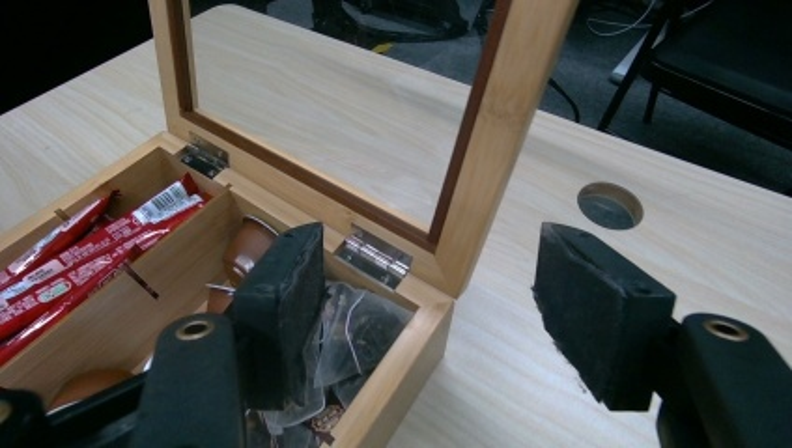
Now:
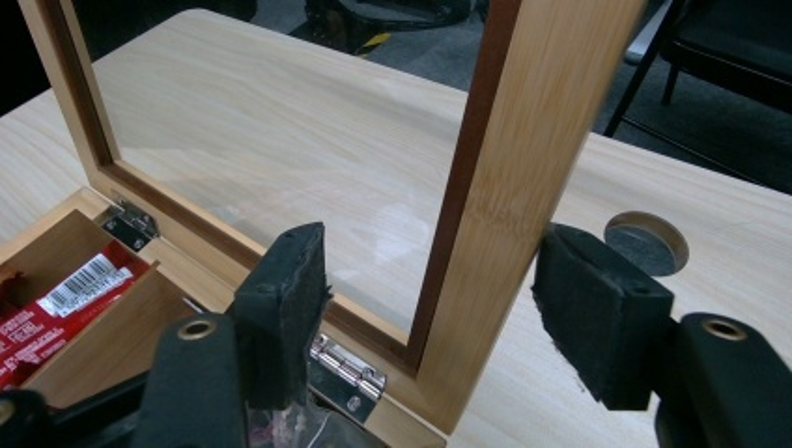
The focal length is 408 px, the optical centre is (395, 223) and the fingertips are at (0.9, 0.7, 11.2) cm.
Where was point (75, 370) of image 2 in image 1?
[163, 263]
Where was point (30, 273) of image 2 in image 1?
[124, 192]
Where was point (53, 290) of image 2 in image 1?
[142, 205]
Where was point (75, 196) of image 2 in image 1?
[157, 138]
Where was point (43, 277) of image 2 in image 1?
[133, 196]
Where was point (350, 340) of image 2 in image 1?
[385, 231]
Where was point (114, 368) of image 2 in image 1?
[193, 264]
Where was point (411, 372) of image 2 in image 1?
[431, 247]
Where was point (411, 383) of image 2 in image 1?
[430, 257]
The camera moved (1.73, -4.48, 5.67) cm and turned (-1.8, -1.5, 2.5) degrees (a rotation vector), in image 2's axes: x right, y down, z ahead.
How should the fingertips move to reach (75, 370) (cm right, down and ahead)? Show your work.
In image 1: (163, 263)
Lens distortion: small
Without the rotation = (163, 263) rotated by (1.8, 1.5, -2.5) degrees = (179, 259)
Parallax in y = 259 - 370 = -111 px
Pixels from centre = 259 - 223 = 36 px
Depth = (focal length * move down - pixels from centre * move ahead) / parallax = (408 * (-4.48) - 36 * 5.67) / (-111) = (-1827.84 - 204.12) / (-111) = -2031.96 / (-111) = 18.3 cm
Right of the camera: about -14.5 cm
Down from the camera: about 6.7 cm
From the fingertips = (right, down, depth) - fingertips = (-14.5, 6.7, 18.3) - (0.9, 0.7, 11.2) = (-15.4, 6.0, 7.1) cm
Would closing now pinch that exact spot? no
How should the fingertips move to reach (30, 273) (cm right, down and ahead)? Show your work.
In image 1: (124, 192)
Lens distortion: small
Without the rotation = (124, 192) rotated by (1.8, 1.5, -2.5) degrees = (137, 191)
Parallax in x = 137 - 30 = 107 px
Pixels from centre = 137 - 395 = -258 px
Depth = (focal length * move right - pixels from centre * move ahead) / parallax = (408 * 1.73 - (-258) * 5.67) / 107 = (705.84 - (-1462.86)) / 107 = 2168.7 / 107 = 20.3 cm
Right of the camera = (x - centre x) * depth / focal length = (30 - 395) * 20.3 / 408 = -18.2 cm
Down from the camera = (y - centre y) * depth / focal length = (273 - 223) * 20.3 / 408 = 2.5 cm
From the fingertips = (right, down, depth) - fingertips = (-18.2, 2.5, 20.3) - (0.9, 0.7, 11.2) = (-19.1, 1.8, 9.1) cm
Would closing now pinch that exact spot? no
